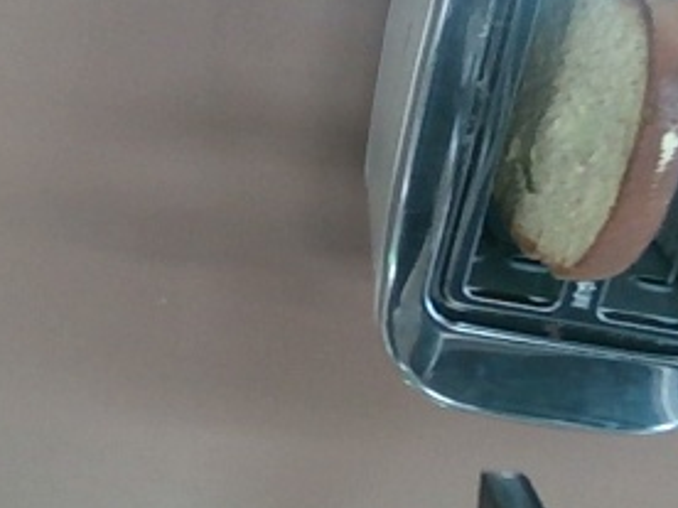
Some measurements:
Q: Could you tell me how far apart point (x=578, y=101) and point (x=87, y=77) really are? [m] Digits only.
A: 0.30
Q: Could you tell me how far apart point (x=138, y=35) and point (x=622, y=18) really are? [m] Digits only.
A: 0.29
Q: Could you tell me how far apart point (x=310, y=325) and point (x=381, y=6) really are? [m] Digits only.
A: 0.20
Q: Say the depth of point (x=138, y=35). [m] Digits only.
A: 0.51
Q: How far does point (x=622, y=18) lie from the point of view of this shot? [m] Digits only.
A: 0.30
Q: How far does the camera sit from point (x=87, y=77)? [m] Digits only.
A: 0.52
Q: If you measured from the camera, would point (x=578, y=101) or point (x=310, y=325) be closer?
A: point (x=578, y=101)
Q: In this image, is point (x=381, y=6) over 0.4 meters away from the camera?
A: Yes
